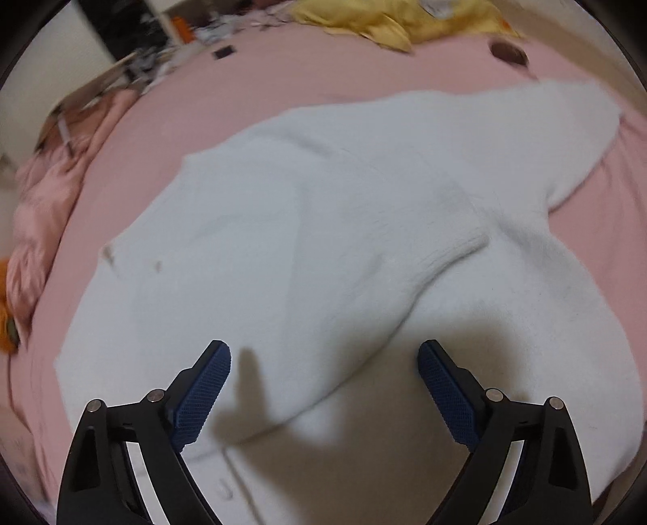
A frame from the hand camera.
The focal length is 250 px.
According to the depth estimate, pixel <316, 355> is 11.4 centimetres from the camera.
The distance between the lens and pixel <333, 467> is 9.2 centimetres.
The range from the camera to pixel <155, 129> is 35.9 centimetres.
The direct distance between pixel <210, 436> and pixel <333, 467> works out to 7.1 centimetres.
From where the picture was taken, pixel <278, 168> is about 17.1 centimetres away.
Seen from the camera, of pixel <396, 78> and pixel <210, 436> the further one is pixel <396, 78>.
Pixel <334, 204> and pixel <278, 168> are 6.0 centimetres apart.
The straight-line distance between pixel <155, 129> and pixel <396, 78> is 45.6 centimetres.
